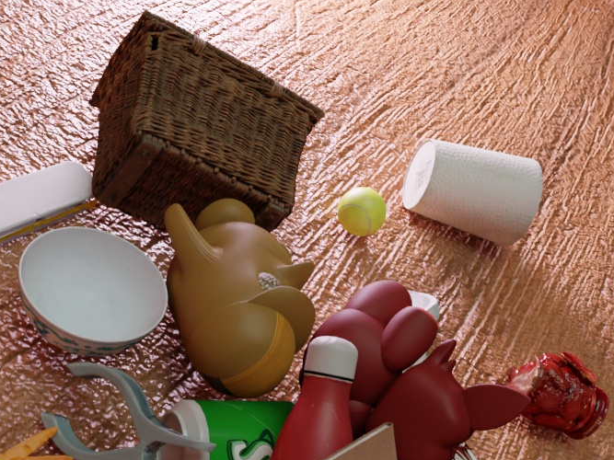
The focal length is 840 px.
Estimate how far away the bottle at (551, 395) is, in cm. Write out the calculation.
Edge pixels: (543, 353), (585, 438)
Actual size across the line of sight ≈ 11.4 cm
Size in the image = √((585 - 543)² + (438 - 353)²) = 95 px
Depth = focal length · actual size / size in the image = 840 · 11.4 / 95 = 100.8 cm
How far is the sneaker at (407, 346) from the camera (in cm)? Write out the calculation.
Edge pixels: (429, 295), (378, 402)
Actual size across the line of sight ≈ 13.7 cm
Size in the image = √((429 - 378)² + (402 - 295)²) = 119 px
Depth = focal length · actual size / size in the image = 840 · 13.7 / 119 = 96.7 cm
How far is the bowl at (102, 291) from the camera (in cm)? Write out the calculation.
Edge pixels: (20, 291), (167, 291)
Actual size across the line of sight ≈ 14.4 cm
Size in the image = 167 - 20 = 147 px
Depth = focal length · actual size / size in the image = 840 · 14.4 / 147 = 82.3 cm
